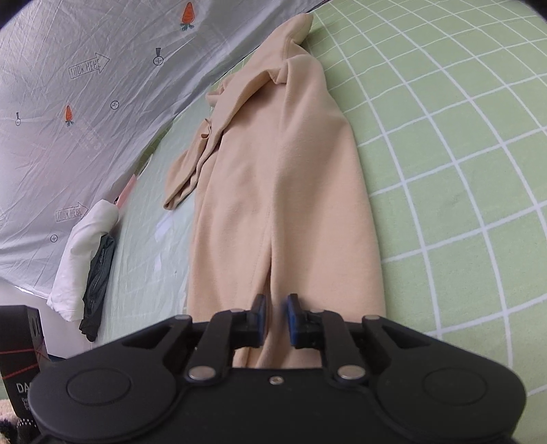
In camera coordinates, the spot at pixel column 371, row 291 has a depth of 12.3 centimeters.
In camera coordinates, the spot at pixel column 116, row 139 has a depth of 60.5 centimeters.
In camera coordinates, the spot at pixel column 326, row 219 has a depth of 15.2 centimeters.
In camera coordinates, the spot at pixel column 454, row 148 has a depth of 13.2 centimeters.
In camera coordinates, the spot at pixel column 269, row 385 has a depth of 5.2 centimeters.
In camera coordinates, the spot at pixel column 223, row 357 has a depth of 6.2 centimeters.
